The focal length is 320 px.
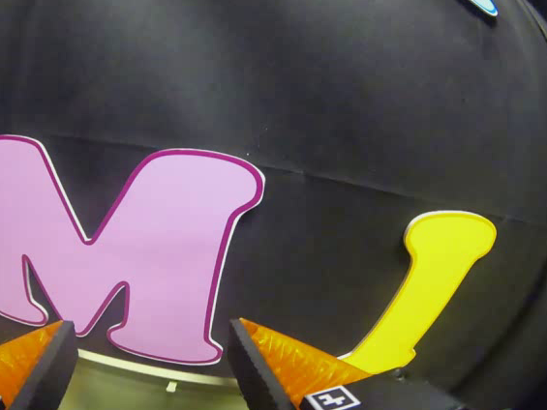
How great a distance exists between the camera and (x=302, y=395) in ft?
0.282

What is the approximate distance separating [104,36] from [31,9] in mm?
121

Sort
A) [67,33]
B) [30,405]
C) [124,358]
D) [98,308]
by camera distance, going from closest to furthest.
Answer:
1. [30,405]
2. [67,33]
3. [98,308]
4. [124,358]

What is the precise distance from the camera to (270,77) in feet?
0.887

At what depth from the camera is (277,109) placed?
27.7 centimetres

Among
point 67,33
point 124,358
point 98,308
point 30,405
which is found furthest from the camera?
point 124,358

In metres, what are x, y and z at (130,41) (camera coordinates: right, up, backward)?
(-0.125, 0.186, -0.242)

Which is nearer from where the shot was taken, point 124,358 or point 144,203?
point 144,203

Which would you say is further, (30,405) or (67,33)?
(67,33)

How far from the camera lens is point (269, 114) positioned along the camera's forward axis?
277 mm

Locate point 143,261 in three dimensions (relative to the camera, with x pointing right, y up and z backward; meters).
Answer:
(-0.127, -0.066, -0.287)

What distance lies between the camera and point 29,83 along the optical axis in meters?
0.231

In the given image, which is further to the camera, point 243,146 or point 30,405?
point 243,146

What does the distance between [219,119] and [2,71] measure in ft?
0.868

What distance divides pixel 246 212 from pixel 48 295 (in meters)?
0.263

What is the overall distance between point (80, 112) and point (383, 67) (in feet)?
1.038

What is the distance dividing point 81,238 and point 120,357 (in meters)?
0.197

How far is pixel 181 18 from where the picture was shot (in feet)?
0.807

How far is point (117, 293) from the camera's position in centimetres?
29.4

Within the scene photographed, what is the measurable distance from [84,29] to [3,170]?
0.673 feet

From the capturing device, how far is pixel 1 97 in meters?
0.226

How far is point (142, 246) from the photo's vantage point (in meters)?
0.283

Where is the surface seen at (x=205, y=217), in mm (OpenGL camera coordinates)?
(-63, -13, -284)
